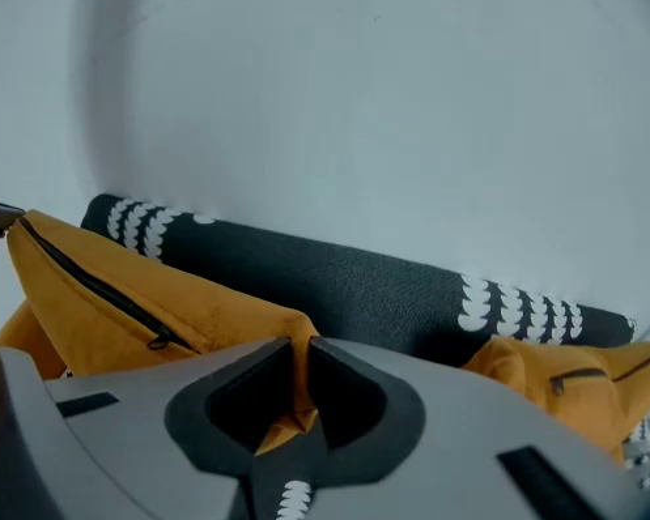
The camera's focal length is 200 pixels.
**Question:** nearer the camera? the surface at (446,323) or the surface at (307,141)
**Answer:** the surface at (307,141)

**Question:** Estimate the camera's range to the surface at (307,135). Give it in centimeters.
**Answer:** 15.4 cm

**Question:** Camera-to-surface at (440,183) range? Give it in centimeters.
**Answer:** 16.2 cm

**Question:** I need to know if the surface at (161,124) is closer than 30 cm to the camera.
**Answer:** yes

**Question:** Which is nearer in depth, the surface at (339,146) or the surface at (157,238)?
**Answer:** the surface at (339,146)

